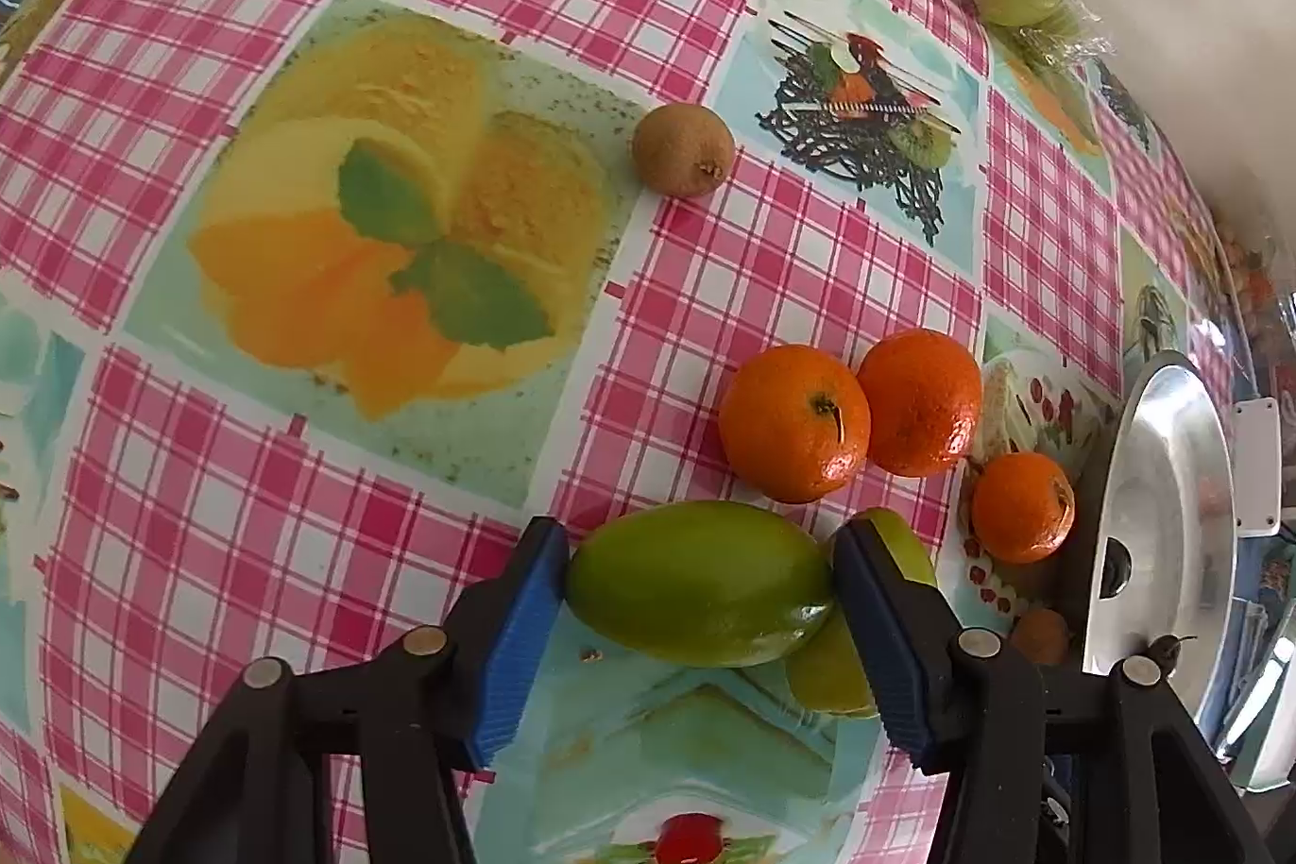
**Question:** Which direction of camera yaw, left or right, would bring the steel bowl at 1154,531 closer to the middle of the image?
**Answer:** Right.

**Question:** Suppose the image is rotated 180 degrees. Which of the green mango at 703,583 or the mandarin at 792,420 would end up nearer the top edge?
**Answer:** The green mango.

